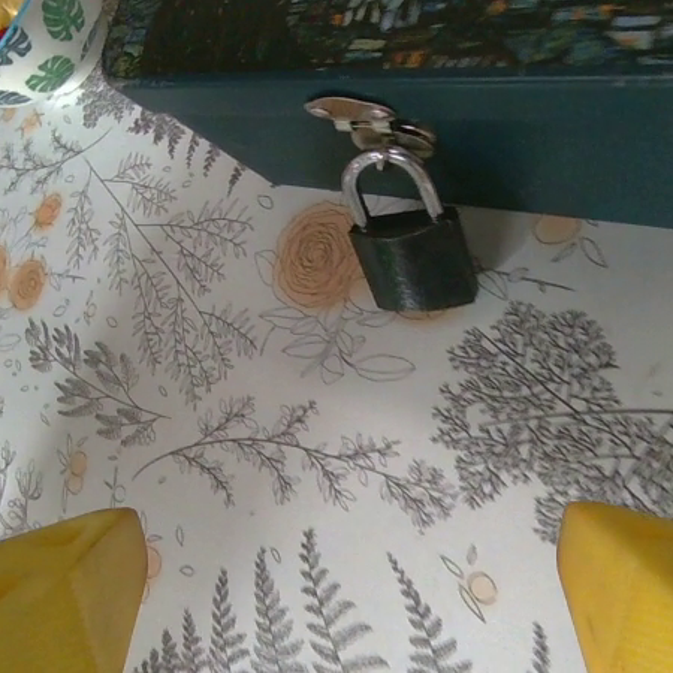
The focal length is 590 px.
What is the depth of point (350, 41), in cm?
12.2
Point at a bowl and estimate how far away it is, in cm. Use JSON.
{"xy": [50, 48], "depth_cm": 26.7}
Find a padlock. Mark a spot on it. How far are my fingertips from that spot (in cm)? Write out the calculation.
Where the fingertips would meet: at (352, 536), depth ≈ 9.3 cm
Padlock: at (412, 253), depth ≈ 15.9 cm
Forward = object depth - fingertip depth = 15.9 - 9.3 = 6.6 cm
Right of the fingertips ≈ 1.7 cm
Down from the fingertips ≈ -5.2 cm
Distance = sqrt(forward^2 + right^2 + down^2) = sqrt(6.6^2 + 1.7^2 + (-5.2)^2) = 8.6 cm
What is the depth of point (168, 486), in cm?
21.8
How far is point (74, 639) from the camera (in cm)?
7.1
